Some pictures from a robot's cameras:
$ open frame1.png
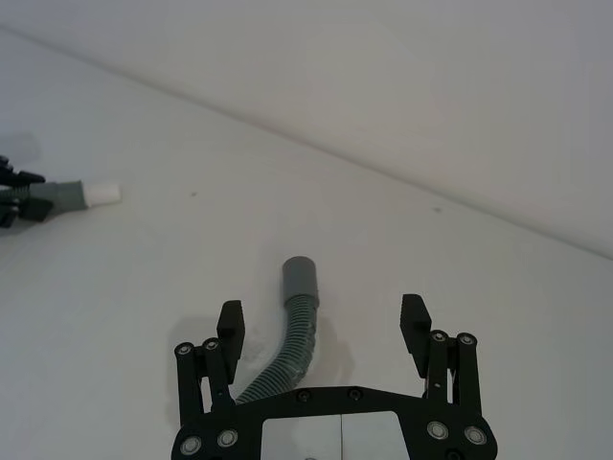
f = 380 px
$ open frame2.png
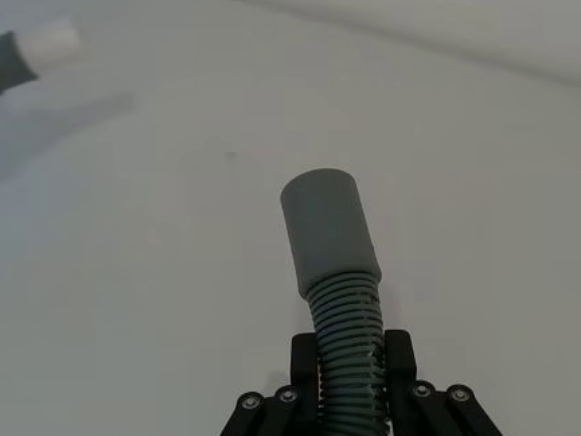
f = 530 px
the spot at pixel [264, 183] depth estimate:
301 millimeters.
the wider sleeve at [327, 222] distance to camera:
165 millimeters.
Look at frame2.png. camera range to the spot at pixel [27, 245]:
284 millimeters.
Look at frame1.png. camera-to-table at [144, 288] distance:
282 millimeters.
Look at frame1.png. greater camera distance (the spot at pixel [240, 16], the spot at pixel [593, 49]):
The spot at pixel [240, 16].
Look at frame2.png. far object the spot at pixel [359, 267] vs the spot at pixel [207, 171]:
The spot at pixel [207, 171].
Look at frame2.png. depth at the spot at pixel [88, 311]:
254 millimeters.
